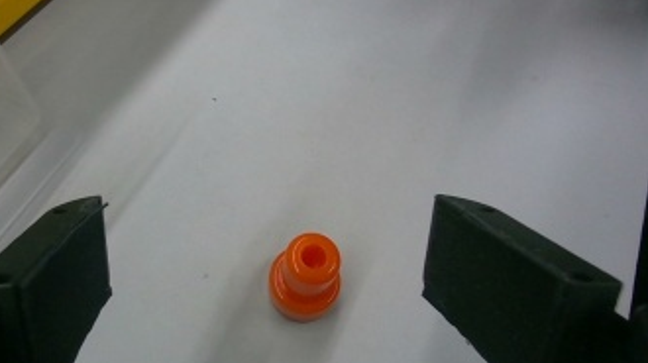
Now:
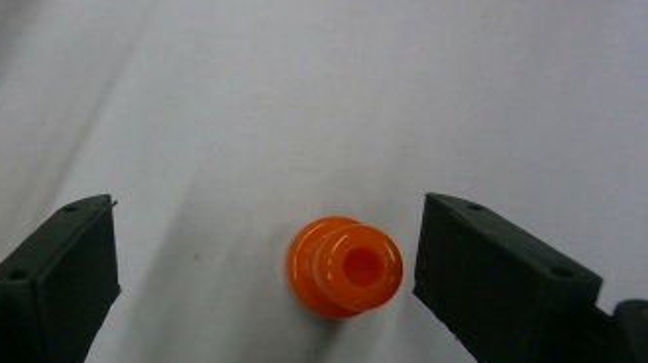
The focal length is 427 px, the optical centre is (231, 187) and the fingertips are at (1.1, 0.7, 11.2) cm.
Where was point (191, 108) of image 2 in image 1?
[212, 177]
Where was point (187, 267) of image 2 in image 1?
[197, 283]
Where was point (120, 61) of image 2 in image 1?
[167, 145]
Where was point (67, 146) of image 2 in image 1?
[124, 195]
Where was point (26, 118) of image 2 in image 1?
[98, 176]
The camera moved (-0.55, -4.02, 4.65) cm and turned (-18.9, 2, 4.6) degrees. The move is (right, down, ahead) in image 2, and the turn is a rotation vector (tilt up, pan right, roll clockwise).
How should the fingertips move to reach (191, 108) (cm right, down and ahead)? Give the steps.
Same point in image 1: (212, 177)
Lens distortion: small
With the camera's turn undone = (212, 177) rotated by (18.9, -2, -4.6) degrees = (188, 32)
Shift in y = 32 - 108 = -76 px
Pixels from centre = 32 - 187 = -155 px
Depth = (focal length * move down - pixels from centre * move ahead) / shift = (427 * (-4.02) - (-155) * 4.65) / (-76) = (-1716.54 - (-720.75)) / (-76) = -995.79 / (-76) = 13.1 cm
Right of the camera = (x - centre x) * depth / focal length = (191 - 231) * 13.1 / 427 = -1.2 cm
Down from the camera = (y - centre y) * depth / focal length = (108 - 187) * 13.1 / 427 = -2.4 cm
From the fingertips = (right, down, depth) - fingertips = (-1.2, -2.4, 13.1) - (1.1, 0.7, 11.2) = (-2.3, -3.1, 1.9) cm
Would the fingertips close on that exact spot? no
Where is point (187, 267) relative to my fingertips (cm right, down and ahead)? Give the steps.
Same point in image 1: (197, 283)
Lens distortion: small
With the camera's turn undone = (197, 283) rotated by (18.9, -2, -4.6) degrees = (185, 144)
Shift in y = 144 - 267 = -123 px
Pixels from centre = 144 - 187 = -43 px
Depth = (focal length * move down - pixels from centre * move ahead) / shift = (427 * (-4.02) - (-43) * 4.65) / (-123) = (-1716.54 - (-199.95)) / (-123) = -1516.59 / (-123) = 12.3 cm
Right of the camera = (x - centre x) * depth / focal length = (187 - 231) * 12.3 / 427 = -1.3 cm
Down from the camera = (y - centre y) * depth / focal length = (267 - 187) * 12.3 / 427 = 2.3 cm
From the fingertips = (right, down, depth) - fingertips = (-1.3, 2.3, 12.3) - (1.1, 0.7, 11.2) = (-2.4, 1.6, 1.1) cm
Would the fingertips close on that exact spot? no
